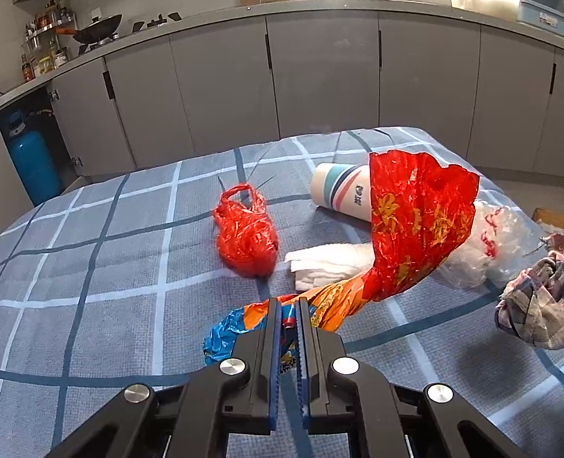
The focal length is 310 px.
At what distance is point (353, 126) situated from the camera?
1215 mm

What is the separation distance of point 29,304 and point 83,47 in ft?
5.703

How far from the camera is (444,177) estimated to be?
0.125 metres

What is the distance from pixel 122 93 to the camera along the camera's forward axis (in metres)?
1.245

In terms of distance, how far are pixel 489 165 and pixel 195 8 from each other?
70.62 inches

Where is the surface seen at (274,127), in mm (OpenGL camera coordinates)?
(-32, 440, -1278)

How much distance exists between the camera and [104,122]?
4.437 ft

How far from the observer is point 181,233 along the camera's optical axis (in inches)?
14.03

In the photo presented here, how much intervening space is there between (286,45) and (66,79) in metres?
1.187

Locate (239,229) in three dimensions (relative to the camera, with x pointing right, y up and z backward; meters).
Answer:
(-0.041, 0.000, -0.294)

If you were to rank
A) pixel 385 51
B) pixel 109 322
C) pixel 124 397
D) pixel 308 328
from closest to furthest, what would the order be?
pixel 124 397
pixel 308 328
pixel 109 322
pixel 385 51

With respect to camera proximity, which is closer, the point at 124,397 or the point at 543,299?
the point at 124,397

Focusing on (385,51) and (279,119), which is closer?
(385,51)

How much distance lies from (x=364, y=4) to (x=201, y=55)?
68.2cm

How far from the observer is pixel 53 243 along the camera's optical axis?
373 mm

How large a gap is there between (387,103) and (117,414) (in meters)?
1.288

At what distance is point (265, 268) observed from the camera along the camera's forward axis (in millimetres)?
285

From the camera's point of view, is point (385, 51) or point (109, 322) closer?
point (109, 322)

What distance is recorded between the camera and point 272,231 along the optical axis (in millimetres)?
280

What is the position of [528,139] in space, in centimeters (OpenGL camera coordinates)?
(114.4, 42.1, -104.1)

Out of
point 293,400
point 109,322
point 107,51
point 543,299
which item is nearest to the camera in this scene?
point 543,299

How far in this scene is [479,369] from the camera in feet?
0.603

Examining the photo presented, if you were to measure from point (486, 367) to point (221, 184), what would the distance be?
388 mm
